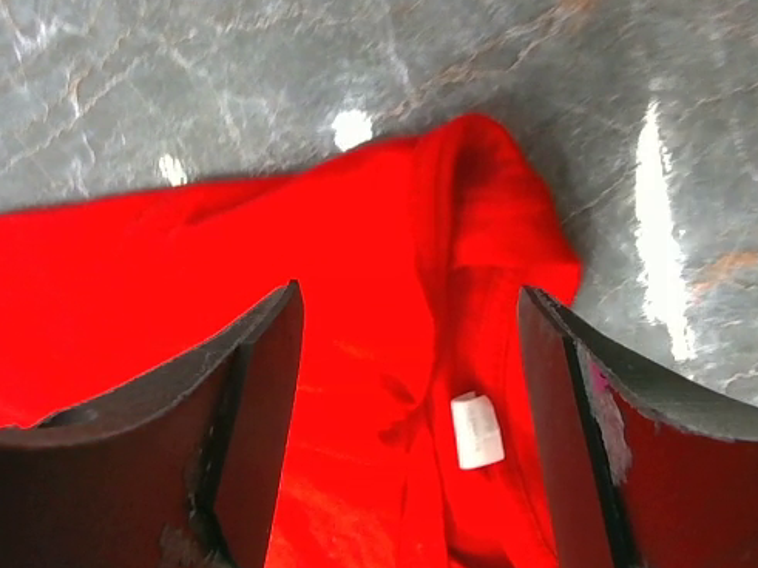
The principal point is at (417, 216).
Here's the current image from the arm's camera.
What is the vector from the point where the gripper's fingertips close together to the white tag? Camera axes: x right, y up, z forward. Unit: millimetres. 22, -52, 72
